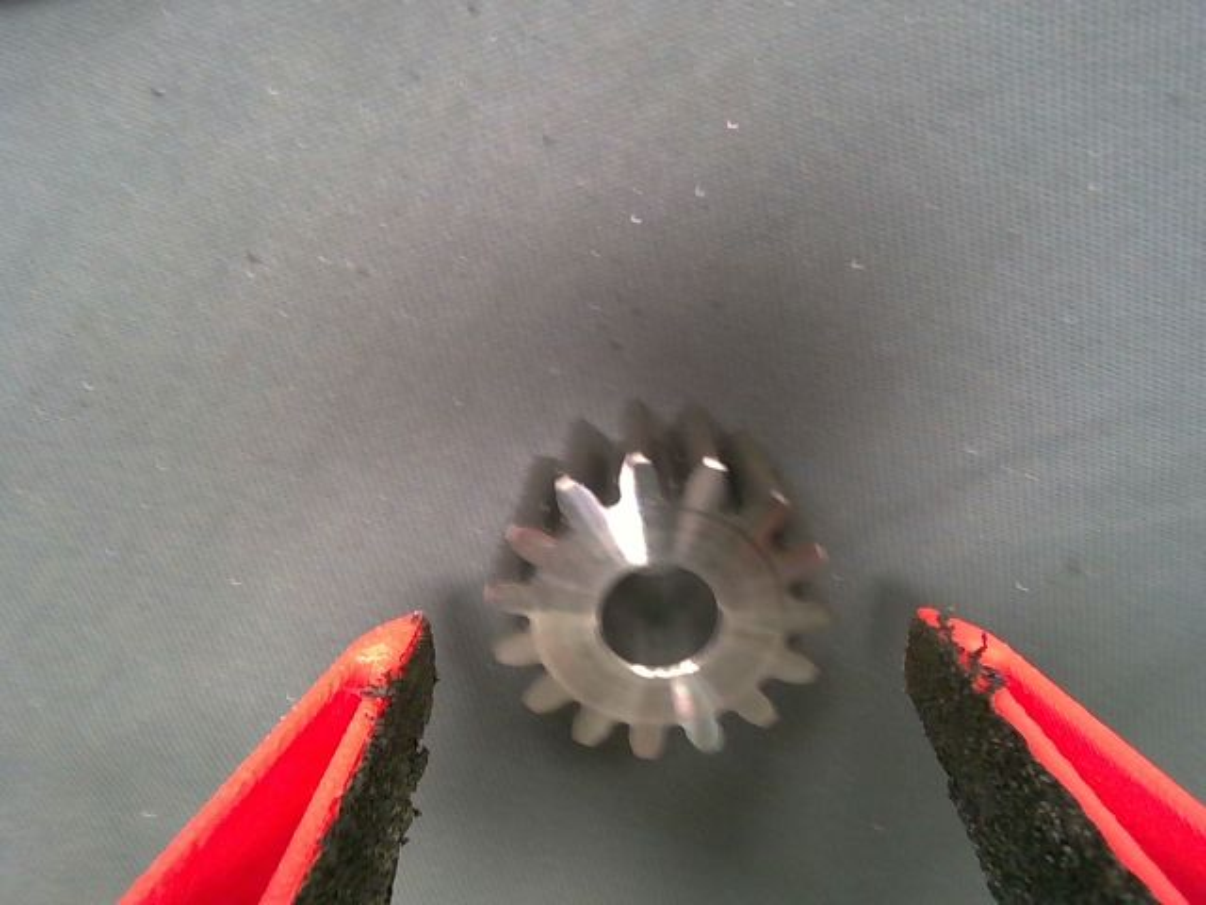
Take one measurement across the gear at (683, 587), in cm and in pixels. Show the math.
True size ≈ 3.9 cm
Edges: (535, 680), (786, 523)
Size in pixels = √((786 - 535)² + (680 - 523)²) = 296 px
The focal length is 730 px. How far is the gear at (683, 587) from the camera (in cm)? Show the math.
Distance from the camera = focal length × true size / size in pixels = 730 × 3.9 / 296 = 9.6 cm
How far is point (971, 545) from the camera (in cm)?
11.2
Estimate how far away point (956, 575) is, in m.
0.113
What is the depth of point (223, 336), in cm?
10.1
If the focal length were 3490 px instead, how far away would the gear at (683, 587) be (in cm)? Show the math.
Distance from the camera = focal length × true size / size in pixels = 3490 × 3.9 / 296 = 46.0 cm
